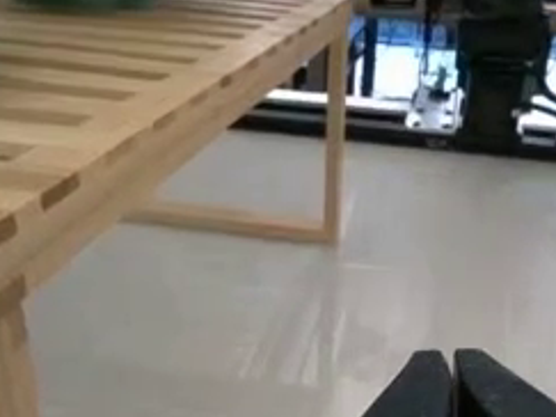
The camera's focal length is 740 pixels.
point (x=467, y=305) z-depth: 48 centimetres
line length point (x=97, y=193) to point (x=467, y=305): 34 centimetres
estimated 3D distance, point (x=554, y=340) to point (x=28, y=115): 34 centimetres
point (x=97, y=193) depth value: 19 centimetres
